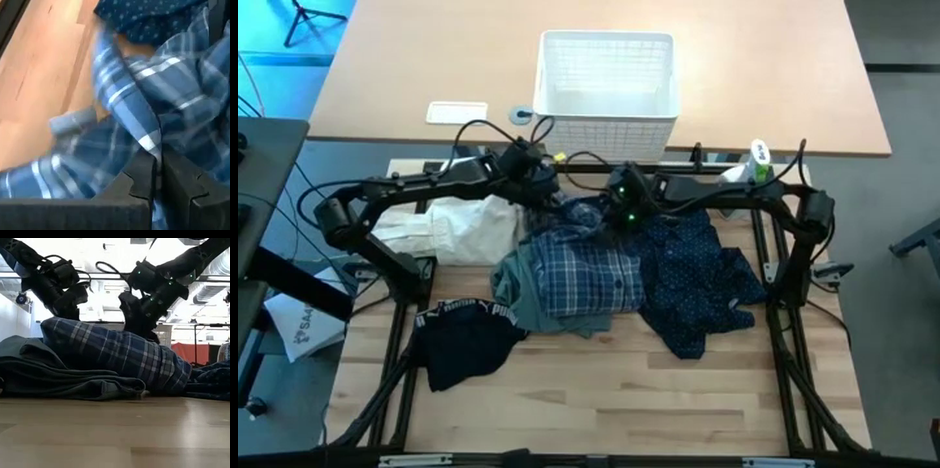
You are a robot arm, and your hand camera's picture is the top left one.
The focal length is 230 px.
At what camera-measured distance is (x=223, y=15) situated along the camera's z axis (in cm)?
13.6

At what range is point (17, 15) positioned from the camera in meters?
0.301

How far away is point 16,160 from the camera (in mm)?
233

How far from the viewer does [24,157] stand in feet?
0.768

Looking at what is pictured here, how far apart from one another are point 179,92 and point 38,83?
18.9cm

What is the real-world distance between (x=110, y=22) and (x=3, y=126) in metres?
0.174

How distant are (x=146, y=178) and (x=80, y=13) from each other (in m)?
0.287

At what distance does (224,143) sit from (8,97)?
22.6 cm

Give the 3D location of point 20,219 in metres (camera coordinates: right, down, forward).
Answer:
(-0.014, 0.016, 0.036)

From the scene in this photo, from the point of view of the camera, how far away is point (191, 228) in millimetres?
59

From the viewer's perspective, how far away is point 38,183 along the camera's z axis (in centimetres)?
15.9

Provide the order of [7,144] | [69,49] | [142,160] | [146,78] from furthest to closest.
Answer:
[69,49], [7,144], [146,78], [142,160]

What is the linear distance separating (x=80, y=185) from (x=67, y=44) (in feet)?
0.646

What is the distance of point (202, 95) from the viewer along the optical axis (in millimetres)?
122

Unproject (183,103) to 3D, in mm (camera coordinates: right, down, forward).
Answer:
(37, -6, 118)

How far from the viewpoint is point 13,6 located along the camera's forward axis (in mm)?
303

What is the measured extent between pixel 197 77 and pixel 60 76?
0.590 feet

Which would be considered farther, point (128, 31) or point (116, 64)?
point (128, 31)

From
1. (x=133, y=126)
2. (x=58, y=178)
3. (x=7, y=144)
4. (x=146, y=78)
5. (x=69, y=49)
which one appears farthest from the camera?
(x=69, y=49)

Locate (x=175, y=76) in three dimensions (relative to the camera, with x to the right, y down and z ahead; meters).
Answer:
(0.034, -0.022, 0.125)

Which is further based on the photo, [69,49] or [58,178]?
[69,49]

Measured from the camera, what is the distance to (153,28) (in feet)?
0.907

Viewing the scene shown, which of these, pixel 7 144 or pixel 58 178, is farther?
pixel 7 144
